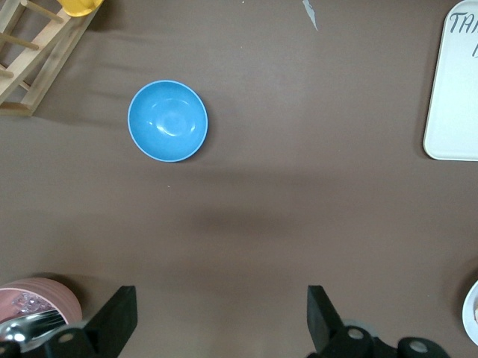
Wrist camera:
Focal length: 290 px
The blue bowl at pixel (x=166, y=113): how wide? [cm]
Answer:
Roughly 13.4 cm.
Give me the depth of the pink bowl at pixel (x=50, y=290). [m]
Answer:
Roughly 0.551 m.
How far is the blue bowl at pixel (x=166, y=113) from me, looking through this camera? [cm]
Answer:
Roughly 52.0 cm.
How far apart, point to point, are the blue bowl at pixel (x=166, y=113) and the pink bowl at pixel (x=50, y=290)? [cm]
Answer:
Roughly 40.7 cm.
